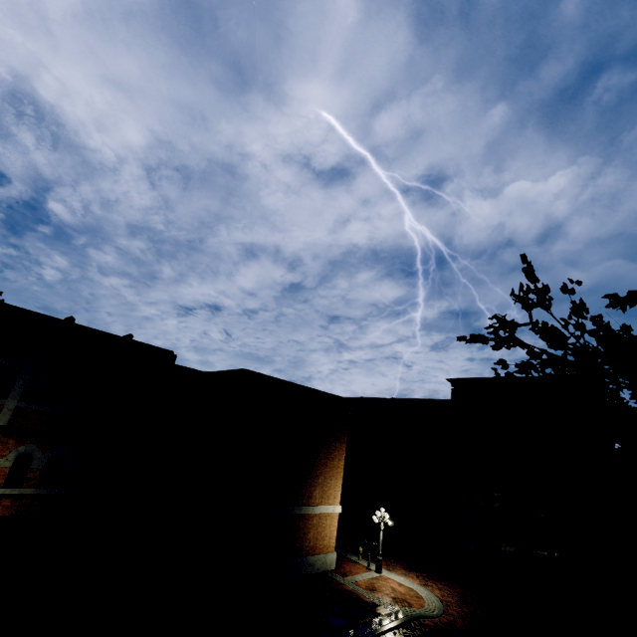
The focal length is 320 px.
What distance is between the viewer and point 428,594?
18.7 metres

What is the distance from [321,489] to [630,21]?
129 meters

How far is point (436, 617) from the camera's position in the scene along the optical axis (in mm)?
16203

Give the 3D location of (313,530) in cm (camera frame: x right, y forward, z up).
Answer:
(-34, 1955, -1298)

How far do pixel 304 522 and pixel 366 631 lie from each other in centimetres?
629

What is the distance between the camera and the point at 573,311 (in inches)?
143

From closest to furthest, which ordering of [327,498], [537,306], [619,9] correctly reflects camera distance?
[537,306], [327,498], [619,9]

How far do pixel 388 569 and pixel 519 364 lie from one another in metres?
24.4

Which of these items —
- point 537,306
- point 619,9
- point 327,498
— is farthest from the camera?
point 619,9

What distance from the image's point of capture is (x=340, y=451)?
2220 centimetres

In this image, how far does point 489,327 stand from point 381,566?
22603mm

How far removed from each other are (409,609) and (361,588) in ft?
8.88

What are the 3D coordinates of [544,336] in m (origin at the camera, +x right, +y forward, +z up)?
(3.03, 4.26, -0.25)

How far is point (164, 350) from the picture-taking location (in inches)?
1350

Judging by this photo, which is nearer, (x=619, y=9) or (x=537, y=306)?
(x=537, y=306)

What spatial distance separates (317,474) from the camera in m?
20.4

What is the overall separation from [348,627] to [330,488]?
750cm

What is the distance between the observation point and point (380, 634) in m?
13.9

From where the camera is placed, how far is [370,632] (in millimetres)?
13734

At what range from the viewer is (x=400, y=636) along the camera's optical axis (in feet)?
46.2

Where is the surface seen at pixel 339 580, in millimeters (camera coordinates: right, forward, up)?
(1237, 18406, -15156)

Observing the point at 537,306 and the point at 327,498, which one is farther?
the point at 327,498
